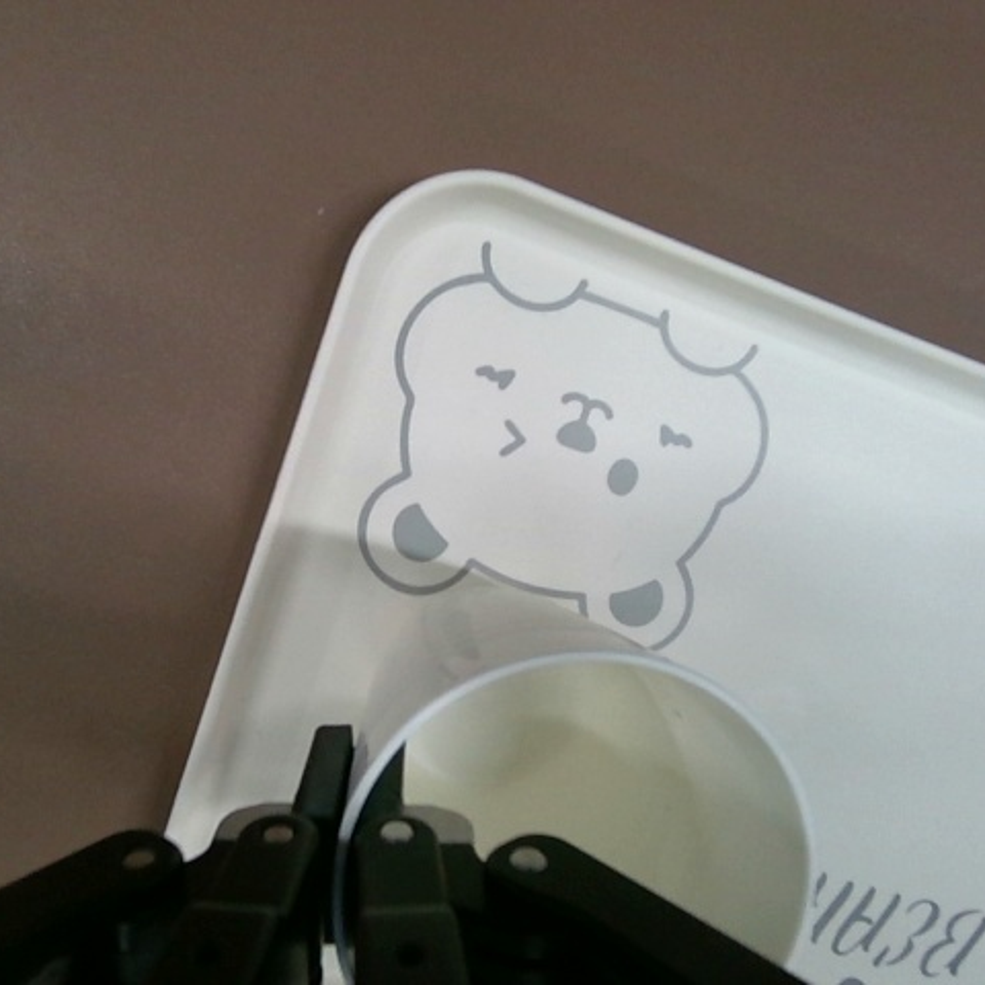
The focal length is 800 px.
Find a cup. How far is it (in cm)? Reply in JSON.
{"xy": [534, 719], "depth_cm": 20.1}
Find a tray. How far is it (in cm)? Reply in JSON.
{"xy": [561, 405], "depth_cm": 20.5}
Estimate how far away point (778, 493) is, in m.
0.215
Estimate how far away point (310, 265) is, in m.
0.197
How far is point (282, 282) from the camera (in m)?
0.197
